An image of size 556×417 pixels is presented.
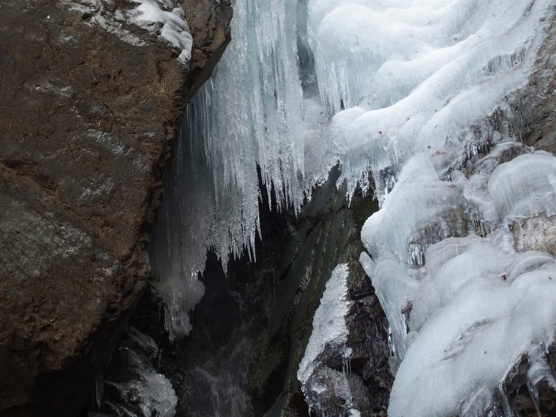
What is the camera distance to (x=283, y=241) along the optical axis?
15.6 ft

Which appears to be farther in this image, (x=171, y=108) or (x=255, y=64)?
(x=255, y=64)

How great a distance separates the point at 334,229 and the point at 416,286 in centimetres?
112

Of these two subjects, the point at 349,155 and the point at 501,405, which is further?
the point at 349,155

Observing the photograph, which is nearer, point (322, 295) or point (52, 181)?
point (52, 181)

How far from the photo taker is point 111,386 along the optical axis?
3.82 meters

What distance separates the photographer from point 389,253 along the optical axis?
3.32m

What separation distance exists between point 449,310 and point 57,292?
84.4 inches

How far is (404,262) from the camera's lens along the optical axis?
3.24 meters

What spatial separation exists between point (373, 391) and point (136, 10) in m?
2.93

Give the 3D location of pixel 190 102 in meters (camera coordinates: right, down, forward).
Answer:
(-0.72, -0.88, 4.42)

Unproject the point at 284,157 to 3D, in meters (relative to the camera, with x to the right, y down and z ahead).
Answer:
(0.05, -0.44, 4.54)

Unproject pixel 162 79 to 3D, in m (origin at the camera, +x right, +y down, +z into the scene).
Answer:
(-0.77, -0.87, 3.55)

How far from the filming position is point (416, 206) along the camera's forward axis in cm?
325

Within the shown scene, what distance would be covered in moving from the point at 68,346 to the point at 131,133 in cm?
135

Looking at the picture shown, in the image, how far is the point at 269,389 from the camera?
4.17m

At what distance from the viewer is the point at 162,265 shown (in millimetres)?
4488

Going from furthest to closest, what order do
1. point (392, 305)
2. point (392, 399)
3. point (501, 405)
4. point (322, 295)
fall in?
point (322, 295)
point (392, 305)
point (392, 399)
point (501, 405)

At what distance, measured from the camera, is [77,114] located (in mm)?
3312

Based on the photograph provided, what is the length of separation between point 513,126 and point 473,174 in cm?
39

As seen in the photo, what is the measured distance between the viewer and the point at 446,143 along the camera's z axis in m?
3.48

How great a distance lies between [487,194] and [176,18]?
2.39 meters

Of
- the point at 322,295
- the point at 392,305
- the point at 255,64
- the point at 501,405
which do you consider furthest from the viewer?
the point at 255,64
